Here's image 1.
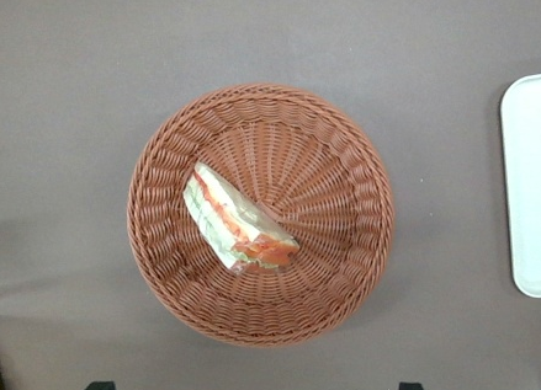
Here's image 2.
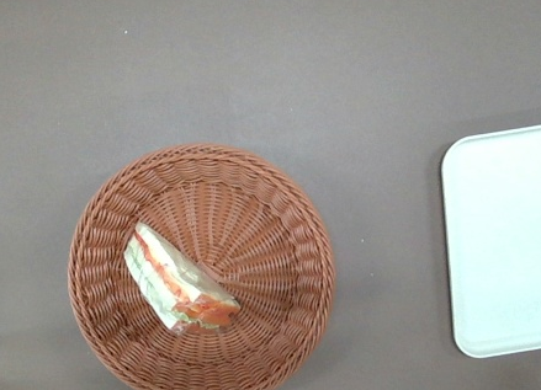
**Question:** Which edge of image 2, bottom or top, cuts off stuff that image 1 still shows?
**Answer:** Bottom.

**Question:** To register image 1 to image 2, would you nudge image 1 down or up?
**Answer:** Down.

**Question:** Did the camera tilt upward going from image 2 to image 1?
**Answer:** No.

